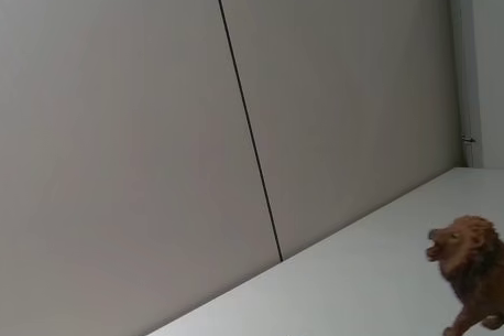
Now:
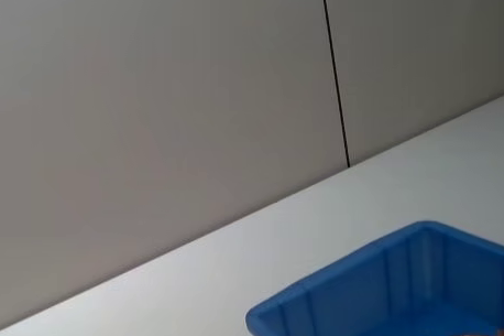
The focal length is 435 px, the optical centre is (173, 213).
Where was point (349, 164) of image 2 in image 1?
[281, 258]
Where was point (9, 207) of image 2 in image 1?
out of view
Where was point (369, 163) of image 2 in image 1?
[300, 257]
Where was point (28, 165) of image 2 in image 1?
out of view
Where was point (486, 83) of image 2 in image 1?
[404, 174]
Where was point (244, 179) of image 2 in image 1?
[176, 280]
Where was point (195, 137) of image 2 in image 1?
[121, 243]
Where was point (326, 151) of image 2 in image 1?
[257, 247]
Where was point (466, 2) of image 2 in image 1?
[376, 105]
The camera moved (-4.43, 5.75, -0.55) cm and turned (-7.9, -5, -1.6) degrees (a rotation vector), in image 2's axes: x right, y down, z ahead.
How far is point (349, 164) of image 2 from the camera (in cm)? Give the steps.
Same point in image 1: (281, 258)
Lens distortion: small
Corrected for the turn = (281, 258) rotated by (7.9, 5, 1.6) degrees = (321, 202)
Parallax in y = 202 - 164 = 38 px
Pixels from centre = 202 - 213 = -11 px
Depth = (focal length * move down - pixels from centre * move ahead) / parallax = (435 * 5.75 - (-11) * (-0.55)) / 38 = (2501.25 - 6.05) / 38 = 2495.2 / 38 = 65.7 cm
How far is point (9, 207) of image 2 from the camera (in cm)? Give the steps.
Same point in image 1: out of view, so can't triangulate
Depth by eye ≈ 49.1 cm
